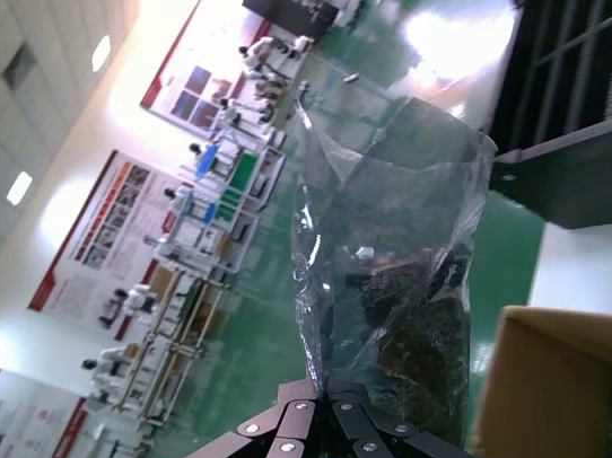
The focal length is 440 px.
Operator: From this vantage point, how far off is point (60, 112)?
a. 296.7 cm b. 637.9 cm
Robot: b
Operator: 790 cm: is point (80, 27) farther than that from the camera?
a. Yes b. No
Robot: b
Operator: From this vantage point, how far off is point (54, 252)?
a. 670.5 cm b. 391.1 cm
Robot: a
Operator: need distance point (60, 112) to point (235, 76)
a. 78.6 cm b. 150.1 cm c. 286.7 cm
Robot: c
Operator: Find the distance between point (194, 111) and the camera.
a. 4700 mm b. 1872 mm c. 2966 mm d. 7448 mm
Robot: d
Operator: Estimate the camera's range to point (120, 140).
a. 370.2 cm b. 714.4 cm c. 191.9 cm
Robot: b
